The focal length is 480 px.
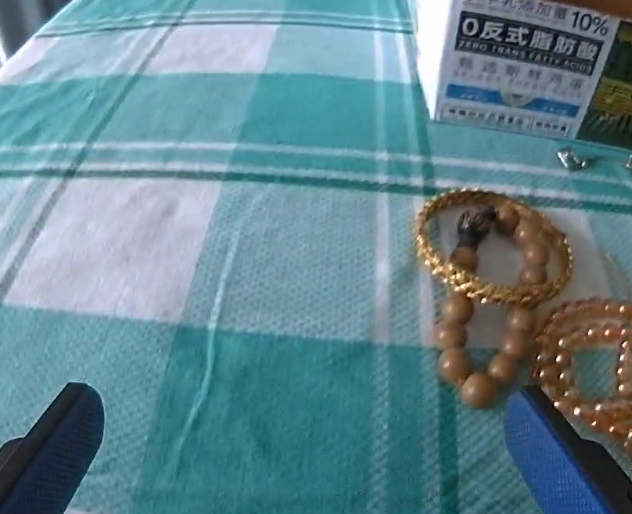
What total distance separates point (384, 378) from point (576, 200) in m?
0.138

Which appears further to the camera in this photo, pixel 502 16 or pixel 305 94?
pixel 305 94

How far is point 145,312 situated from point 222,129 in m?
0.112

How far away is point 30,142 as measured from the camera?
0.233 m

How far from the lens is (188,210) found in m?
0.200

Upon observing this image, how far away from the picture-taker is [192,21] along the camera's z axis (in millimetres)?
331

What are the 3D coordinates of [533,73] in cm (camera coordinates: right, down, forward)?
(11.2, -9.3, 21.6)

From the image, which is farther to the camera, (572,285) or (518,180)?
(518,180)

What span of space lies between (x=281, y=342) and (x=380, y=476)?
0.056m

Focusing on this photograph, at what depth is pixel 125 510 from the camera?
0.121 meters

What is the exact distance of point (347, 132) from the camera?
238 mm

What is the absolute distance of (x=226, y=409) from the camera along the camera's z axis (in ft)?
0.474

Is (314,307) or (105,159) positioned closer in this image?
(314,307)

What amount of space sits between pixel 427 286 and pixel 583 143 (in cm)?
15.2

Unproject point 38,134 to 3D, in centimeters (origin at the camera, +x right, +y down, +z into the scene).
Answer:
(-15.8, -7.0, 23.8)

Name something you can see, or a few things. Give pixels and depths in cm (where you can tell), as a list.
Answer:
- gold twisted bangle (493, 253)
- wooden bead bracelet (486, 351)
- teal checked blanket (165, 281): 17.6 cm

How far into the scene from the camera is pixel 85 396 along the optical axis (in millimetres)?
99

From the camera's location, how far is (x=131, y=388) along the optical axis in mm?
147
